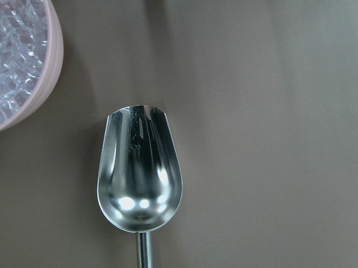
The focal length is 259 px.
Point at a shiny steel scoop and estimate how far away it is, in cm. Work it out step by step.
Pixel: (140, 179)
Edge pixels: (97, 183), (182, 188)
Apparent span = √((182 − 97)² + (188 − 183)²) = 85 px
Physical span ≈ 9.9 cm
Distance from the camera = focal length × physical span / apparent span = 259 × 9.9 / 85 = 30.2 cm
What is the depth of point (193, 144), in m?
0.334
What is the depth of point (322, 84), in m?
0.329
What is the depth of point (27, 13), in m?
0.270
